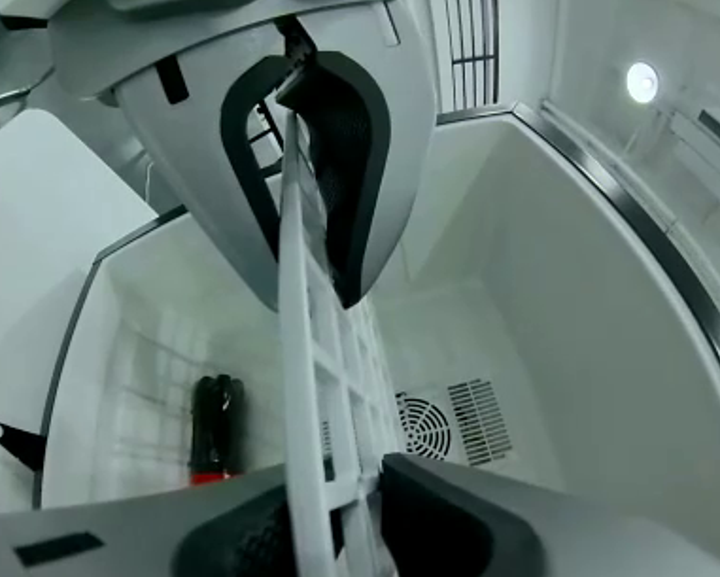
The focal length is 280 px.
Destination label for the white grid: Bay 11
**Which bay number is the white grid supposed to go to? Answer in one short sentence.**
The white grid should go to Bay 11.

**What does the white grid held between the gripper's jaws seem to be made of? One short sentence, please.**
It looks like it's made of white plastic or coated wire.

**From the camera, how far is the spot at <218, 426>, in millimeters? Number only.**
278

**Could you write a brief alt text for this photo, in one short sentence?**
A robot gripper holds a white grid upright over a deep, pale bin.

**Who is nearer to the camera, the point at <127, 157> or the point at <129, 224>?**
point at <129, 224>

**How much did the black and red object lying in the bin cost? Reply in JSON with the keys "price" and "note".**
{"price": null, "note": "The photo doesn't show what the black and red object cost."}

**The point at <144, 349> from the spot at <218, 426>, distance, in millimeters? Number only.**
118

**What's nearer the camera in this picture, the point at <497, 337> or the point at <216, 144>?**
point at <216, 144>

